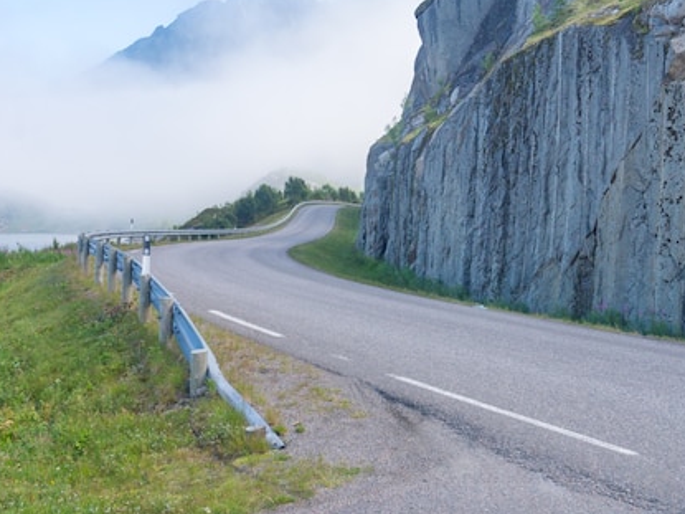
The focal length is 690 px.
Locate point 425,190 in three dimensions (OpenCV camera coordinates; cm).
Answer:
(370, -295, 3058)

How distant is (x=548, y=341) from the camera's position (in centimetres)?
1086

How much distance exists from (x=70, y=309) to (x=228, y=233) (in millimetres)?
31097

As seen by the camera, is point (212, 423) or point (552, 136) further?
point (552, 136)

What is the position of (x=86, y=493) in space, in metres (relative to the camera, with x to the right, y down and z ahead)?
(-2.19, 2.02, 6.21)

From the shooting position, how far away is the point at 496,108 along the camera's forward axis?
24.1m

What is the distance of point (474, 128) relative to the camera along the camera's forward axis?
1011 inches

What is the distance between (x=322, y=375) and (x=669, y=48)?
40.6 ft

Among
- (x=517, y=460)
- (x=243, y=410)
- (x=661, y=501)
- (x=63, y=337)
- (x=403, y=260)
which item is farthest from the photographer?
(x=403, y=260)

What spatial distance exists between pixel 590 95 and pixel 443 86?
22433 mm

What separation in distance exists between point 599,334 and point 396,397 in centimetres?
582

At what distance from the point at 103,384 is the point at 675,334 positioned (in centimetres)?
1102

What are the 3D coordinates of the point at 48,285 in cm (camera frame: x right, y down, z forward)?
(-736, 69, 1802)

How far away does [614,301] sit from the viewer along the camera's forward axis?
16.3 meters

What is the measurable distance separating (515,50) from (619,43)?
6.59 meters

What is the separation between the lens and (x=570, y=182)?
19.0 meters

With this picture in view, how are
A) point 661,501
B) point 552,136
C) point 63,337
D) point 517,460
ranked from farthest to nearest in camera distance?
point 552,136, point 63,337, point 517,460, point 661,501

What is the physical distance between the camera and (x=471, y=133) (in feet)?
84.4

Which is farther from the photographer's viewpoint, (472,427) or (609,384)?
(609,384)

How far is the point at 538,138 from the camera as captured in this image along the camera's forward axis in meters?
21.1

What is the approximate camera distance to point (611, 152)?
684 inches

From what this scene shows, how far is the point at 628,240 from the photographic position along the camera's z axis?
1622 cm

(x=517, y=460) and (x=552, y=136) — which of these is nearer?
(x=517, y=460)
